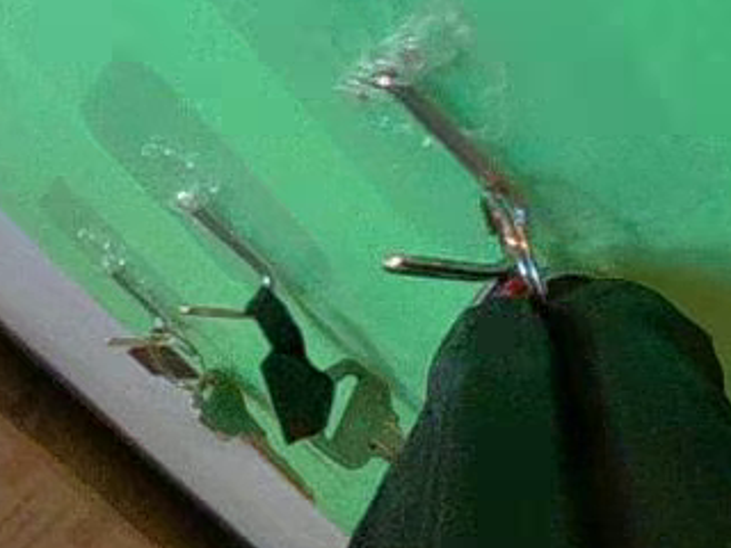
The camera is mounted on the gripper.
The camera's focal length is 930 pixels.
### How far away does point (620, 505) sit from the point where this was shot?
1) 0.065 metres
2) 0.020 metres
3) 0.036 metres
1) 0.065 metres

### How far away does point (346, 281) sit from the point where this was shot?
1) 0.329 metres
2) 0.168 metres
2) 0.168 metres

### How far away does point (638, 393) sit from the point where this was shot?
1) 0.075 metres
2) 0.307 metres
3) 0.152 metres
1) 0.075 metres

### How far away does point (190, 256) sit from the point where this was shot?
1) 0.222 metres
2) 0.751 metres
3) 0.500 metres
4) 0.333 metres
1) 0.222 metres

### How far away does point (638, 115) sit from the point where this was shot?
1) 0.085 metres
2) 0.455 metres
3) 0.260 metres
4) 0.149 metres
1) 0.085 metres

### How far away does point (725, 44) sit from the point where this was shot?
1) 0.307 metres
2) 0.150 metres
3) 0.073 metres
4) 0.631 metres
3) 0.073 metres

